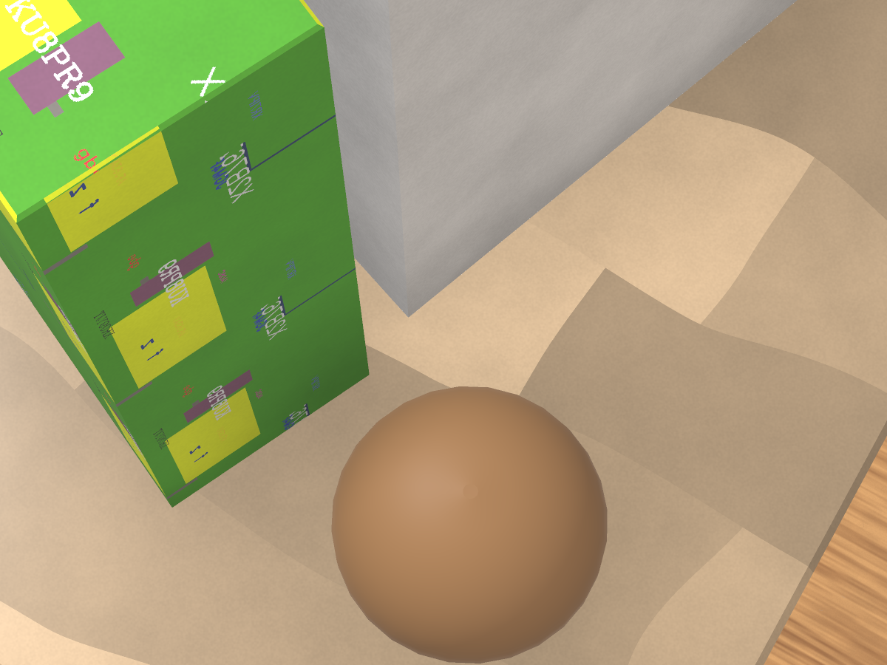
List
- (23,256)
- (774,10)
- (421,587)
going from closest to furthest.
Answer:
(23,256) → (421,587) → (774,10)

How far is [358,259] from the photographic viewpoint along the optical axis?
0.569 meters

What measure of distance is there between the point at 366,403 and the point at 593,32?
12.5cm

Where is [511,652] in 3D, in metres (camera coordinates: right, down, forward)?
(0.016, 0.076, 0.502)

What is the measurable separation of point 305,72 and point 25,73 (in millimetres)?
49

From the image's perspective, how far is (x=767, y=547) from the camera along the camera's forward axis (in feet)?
1.795

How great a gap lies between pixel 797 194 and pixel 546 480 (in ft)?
0.440

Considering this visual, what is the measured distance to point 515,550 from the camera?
483 mm

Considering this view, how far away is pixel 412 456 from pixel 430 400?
0.019 metres

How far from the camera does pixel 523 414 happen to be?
19.70 inches

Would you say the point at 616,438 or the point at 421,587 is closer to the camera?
the point at 421,587

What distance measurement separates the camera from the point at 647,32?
0.519 m

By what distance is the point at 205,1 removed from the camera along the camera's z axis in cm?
36.5

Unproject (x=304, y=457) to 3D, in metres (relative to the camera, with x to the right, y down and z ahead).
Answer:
(-0.036, 0.032, 0.555)

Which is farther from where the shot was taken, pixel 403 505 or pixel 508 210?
pixel 508 210

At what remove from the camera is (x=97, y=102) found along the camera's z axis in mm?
360

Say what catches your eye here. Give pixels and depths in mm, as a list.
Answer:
- ball [469, 524]: 482 mm

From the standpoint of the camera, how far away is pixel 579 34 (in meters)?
0.483
